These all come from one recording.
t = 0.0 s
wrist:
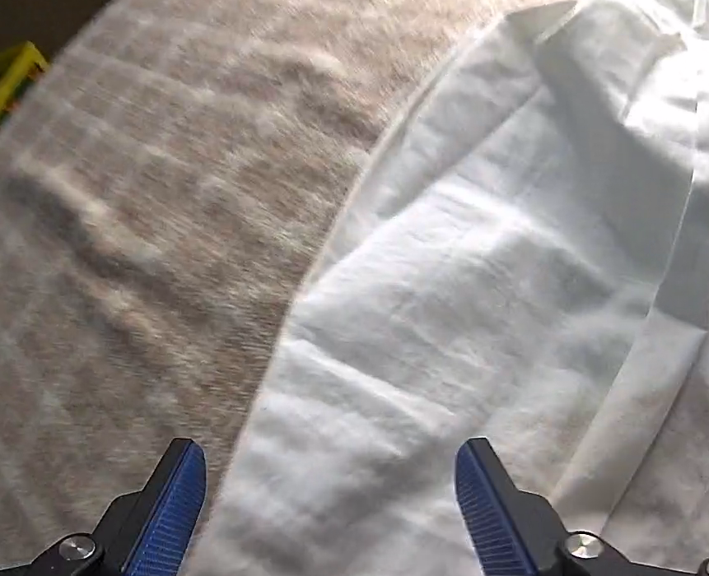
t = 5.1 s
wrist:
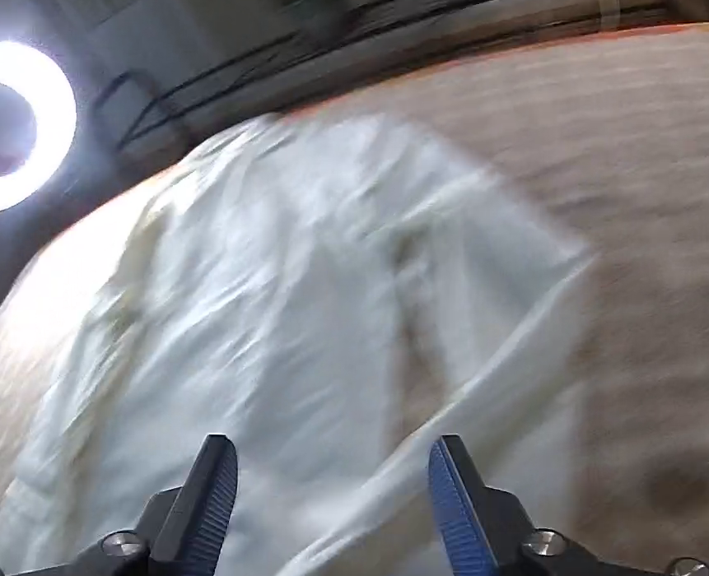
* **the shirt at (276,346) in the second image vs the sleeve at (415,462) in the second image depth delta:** 0.119 m
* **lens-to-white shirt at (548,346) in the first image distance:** 0.143 m
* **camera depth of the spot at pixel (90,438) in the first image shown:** 0.166 m
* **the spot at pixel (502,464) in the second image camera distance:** 0.227 m
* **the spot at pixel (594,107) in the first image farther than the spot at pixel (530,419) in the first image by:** 0.023 m
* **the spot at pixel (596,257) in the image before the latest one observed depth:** 0.148 m
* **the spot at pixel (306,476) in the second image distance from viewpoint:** 0.263 m
